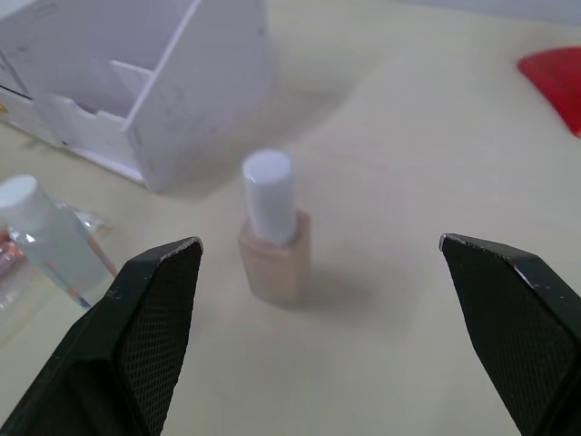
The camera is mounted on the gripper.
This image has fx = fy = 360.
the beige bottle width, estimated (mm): 37
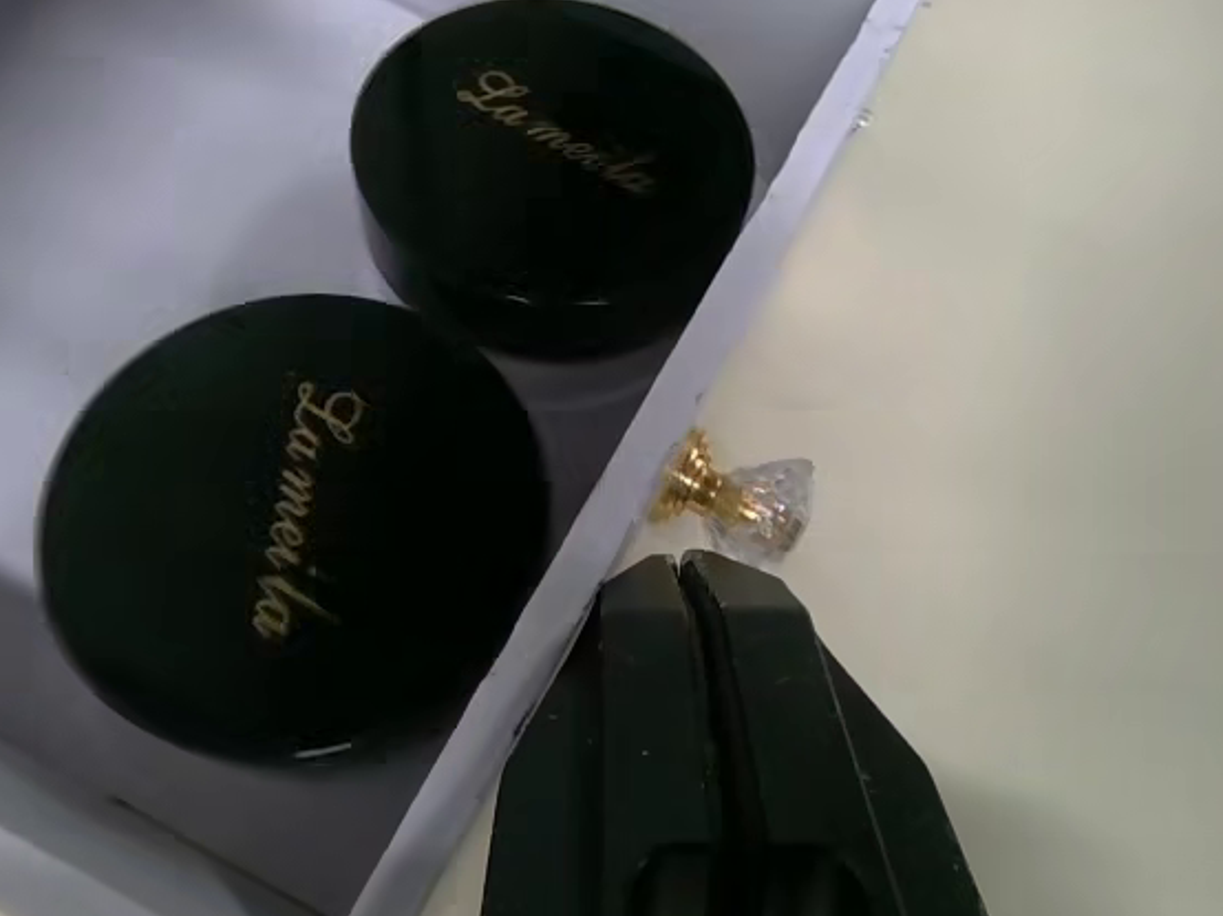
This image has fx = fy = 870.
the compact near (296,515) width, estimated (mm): 52
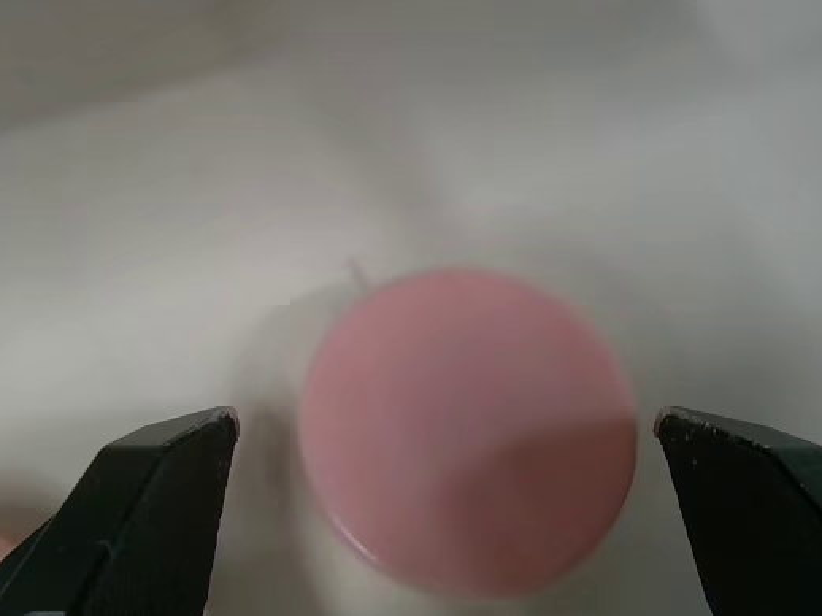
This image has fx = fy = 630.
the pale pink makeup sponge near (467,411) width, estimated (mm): 52
